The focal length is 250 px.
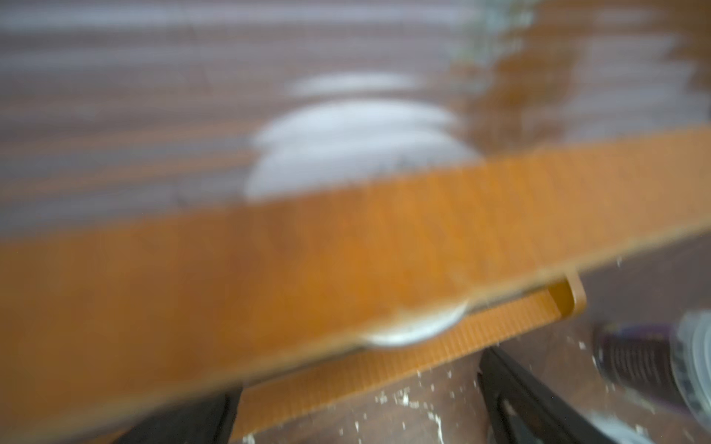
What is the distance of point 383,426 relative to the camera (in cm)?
16.1

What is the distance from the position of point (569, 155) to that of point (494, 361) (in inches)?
2.72

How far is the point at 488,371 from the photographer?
8.6 cm

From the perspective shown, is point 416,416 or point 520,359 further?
point 520,359

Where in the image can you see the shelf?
[347, 250]

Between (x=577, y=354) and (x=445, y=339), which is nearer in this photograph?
(x=445, y=339)

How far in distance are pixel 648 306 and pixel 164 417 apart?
349 mm

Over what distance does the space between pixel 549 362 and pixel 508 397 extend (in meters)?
0.165

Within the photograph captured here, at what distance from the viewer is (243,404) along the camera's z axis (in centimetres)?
13.4

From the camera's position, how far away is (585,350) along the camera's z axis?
0.655ft

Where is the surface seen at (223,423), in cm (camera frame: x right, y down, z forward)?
(-4.7, 6.7, 8.7)

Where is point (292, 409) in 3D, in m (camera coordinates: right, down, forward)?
(-0.036, 0.098, 0.136)

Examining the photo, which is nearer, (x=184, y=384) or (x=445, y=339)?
(x=184, y=384)

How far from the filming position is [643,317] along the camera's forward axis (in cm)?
21.7

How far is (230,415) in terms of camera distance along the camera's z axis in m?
0.092

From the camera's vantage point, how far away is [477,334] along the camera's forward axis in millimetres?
165

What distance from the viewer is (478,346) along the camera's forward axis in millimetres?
163
